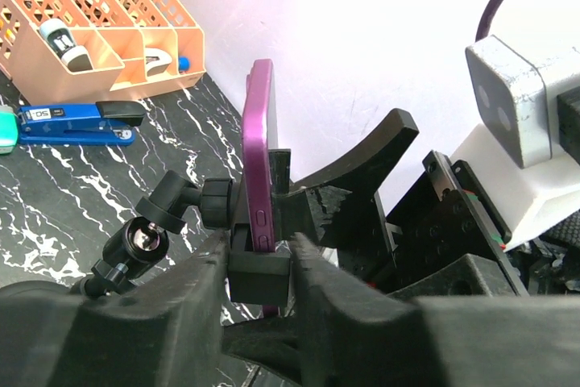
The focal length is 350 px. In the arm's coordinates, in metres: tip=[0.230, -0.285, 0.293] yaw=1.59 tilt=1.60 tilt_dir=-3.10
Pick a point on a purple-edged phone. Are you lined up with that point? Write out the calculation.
Purple-edged phone: at (258, 120)
Going straight down, the gripper lands at: (42, 375)
Offset right in the picture ≈ -0.037 m (measured parallel to the ground, though from here the point appears right of the landing spot)
Offset up in the picture ≈ 0.007 m
Picture right, in the arm's axes = (cos(yaw), sin(yaw)) = (cos(1.59), sin(1.59)) = (-0.019, 1.000)
Picture up, in the arm's axes = (-sin(yaw), cos(yaw)) = (-1.000, -0.019)
Move = offset right × picture right + offset up × picture up = -0.037 × (-0.019, 1.000) + 0.007 × (-1.000, -0.019) = (-0.006, -0.037) m
Goal = tip + move = (0.230, -0.285) + (-0.006, -0.037) = (0.224, -0.322) m
Length of the move = √((-0.006)² + (-0.037)²) = 0.037 m
Lined up (within 0.02 m)? 0.037 ≥ 0.02, so no
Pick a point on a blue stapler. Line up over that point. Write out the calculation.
Blue stapler: at (74, 124)
Going straight down, the gripper lands at: (42, 375)
Offset right in the picture ≈ -0.078 m (measured parallel to the ground, though from here the point appears right of the landing spot)
Offset up in the picture ≈ 0.258 m
Picture right, in the arm's axes = (cos(yaw), sin(yaw)) = (cos(1.59), sin(1.59)) = (-0.019, 1.000)
Picture up, in the arm's axes = (-sin(yaw), cos(yaw)) = (-1.000, -0.019)
Move = offset right × picture right + offset up × picture up = -0.078 × (-0.019, 1.000) + 0.258 × (-1.000, -0.019) = (-0.257, -0.083) m
Goal = tip + move = (0.230, -0.285) + (-0.257, -0.083) = (-0.027, -0.368) m
Length of the move = √((-0.257)² + (-0.083)²) = 0.270 m
Lined up before moving (within 0.02 m)? 0.270 ≥ 0.02, so no
